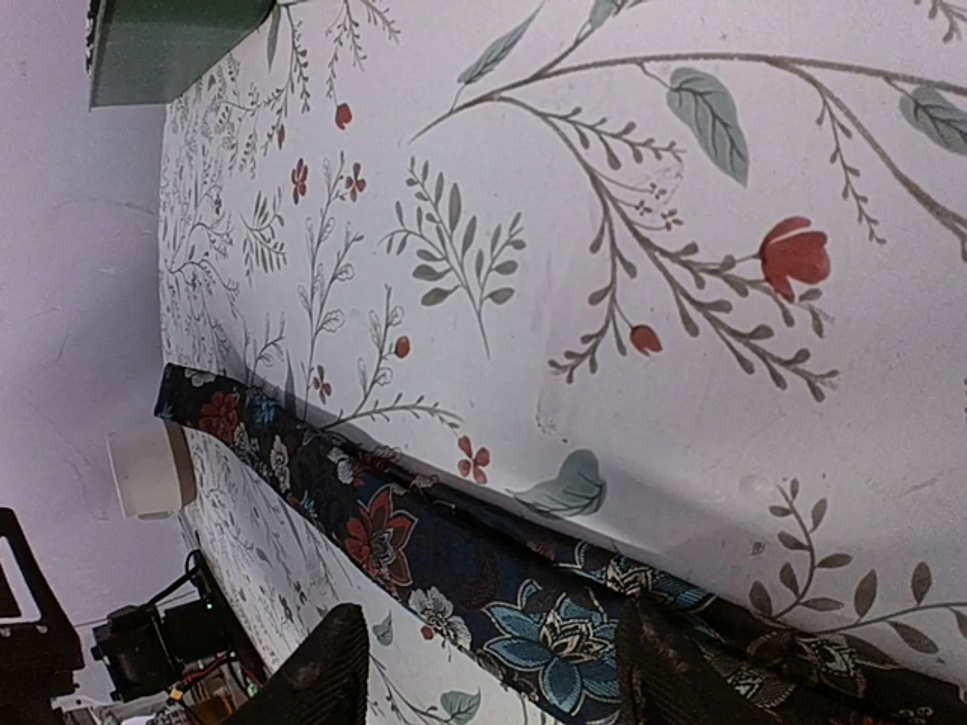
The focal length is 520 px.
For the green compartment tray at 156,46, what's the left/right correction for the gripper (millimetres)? My estimate is 176 mm left.
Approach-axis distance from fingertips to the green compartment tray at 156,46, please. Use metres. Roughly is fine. 0.19 m forward.
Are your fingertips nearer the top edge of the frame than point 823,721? Yes.
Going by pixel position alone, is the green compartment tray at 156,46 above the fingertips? Yes.
